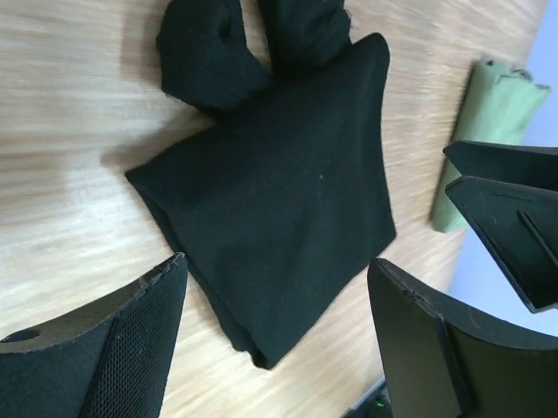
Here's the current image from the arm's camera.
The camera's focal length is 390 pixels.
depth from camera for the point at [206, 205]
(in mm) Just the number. 189
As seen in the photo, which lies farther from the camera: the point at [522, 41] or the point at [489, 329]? point at [522, 41]
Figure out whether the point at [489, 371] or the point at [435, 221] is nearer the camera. point at [489, 371]
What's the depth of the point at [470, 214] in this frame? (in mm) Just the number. 206
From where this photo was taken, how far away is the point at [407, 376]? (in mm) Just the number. 102
